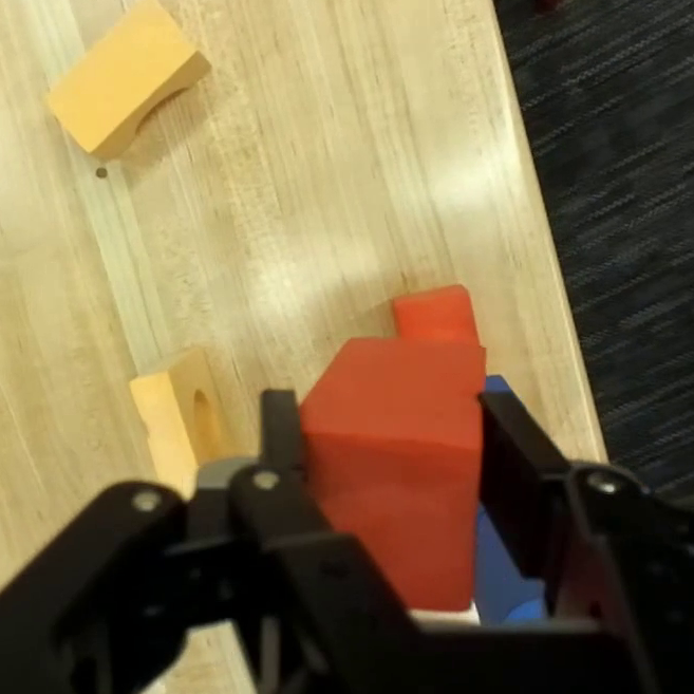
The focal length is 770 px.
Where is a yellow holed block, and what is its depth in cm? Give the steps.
Position in the image: (144, 63)
Opposite edges: (70, 133), (180, 30)
Apparent size = √((180 − 70)² + (133 − 30)²) = 151 px
True size ≈ 7.5 cm
Depth = focal length × true size / apparent size = 770 × 7.5 / 151 = 38.2 cm
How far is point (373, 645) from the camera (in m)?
0.081
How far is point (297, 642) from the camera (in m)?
0.091
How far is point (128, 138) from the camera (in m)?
0.418
